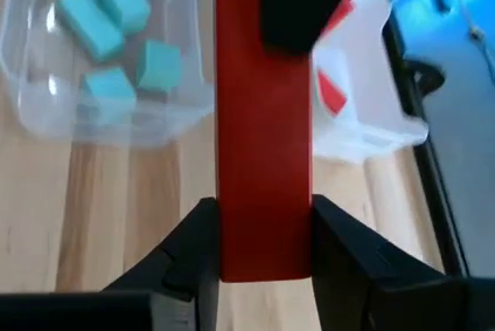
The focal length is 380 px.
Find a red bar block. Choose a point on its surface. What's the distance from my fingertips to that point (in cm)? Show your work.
Where the fingertips would meet: pixel (260, 213), depth ~ 10.9 cm
Red bar block: pixel (262, 77), depth ~ 9.4 cm
Forward = object depth - fingertip depth = 9.4 - 10.9 = -1.5 cm
Right of the fingertips ~ -0.1 cm
Down from the fingertips ~ -3.6 cm
Distance = sqrt(forward**2 + right**2 + down**2) = sqrt((-1.5)**2 + (-0.1)**2 + (-3.6)**2) = 3.9 cm
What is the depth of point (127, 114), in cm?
25.5
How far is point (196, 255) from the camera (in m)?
0.071
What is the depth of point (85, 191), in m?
0.281
